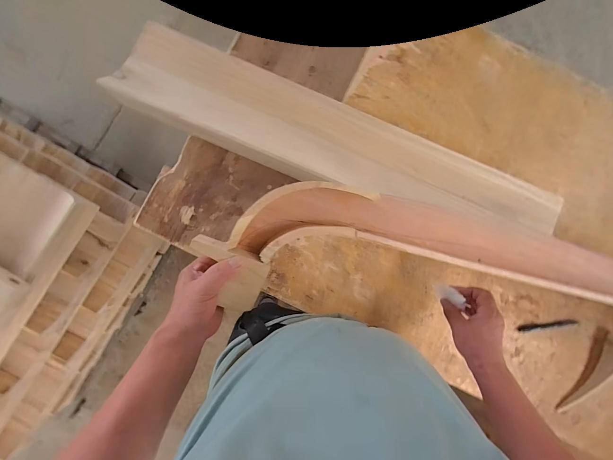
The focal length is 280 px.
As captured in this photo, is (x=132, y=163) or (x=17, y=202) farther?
(x=132, y=163)

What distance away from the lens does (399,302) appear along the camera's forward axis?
0.591 metres

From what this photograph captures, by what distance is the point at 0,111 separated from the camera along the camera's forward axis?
118.2 centimetres

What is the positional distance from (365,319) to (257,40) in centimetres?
65.5

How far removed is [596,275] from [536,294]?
0.385 feet

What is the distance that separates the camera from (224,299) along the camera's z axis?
0.373 meters

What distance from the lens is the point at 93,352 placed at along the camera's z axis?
1.062m

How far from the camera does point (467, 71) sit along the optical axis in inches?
25.16

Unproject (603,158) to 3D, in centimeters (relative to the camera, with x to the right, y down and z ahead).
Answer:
(68.8, -16.5, 64.8)

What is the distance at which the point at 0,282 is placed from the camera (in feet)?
2.007

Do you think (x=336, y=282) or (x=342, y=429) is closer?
(x=342, y=429)

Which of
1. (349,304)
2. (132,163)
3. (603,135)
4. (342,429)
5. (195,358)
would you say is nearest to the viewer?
(342,429)

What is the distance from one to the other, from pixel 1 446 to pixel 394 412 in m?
1.312

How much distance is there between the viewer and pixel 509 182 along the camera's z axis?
57.7 centimetres

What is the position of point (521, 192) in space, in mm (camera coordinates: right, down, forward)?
(441, -77, 575)

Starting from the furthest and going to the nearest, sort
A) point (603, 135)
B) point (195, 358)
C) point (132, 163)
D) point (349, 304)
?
point (132, 163)
point (603, 135)
point (349, 304)
point (195, 358)

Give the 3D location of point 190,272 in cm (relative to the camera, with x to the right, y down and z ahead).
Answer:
(-15.6, 5.8, 37.9)

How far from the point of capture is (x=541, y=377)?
0.599m

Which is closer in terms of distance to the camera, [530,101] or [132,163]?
[530,101]

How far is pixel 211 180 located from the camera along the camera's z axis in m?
0.593

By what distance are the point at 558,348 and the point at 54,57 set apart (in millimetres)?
2070

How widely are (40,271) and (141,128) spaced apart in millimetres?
743

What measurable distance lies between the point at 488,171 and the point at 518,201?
84mm
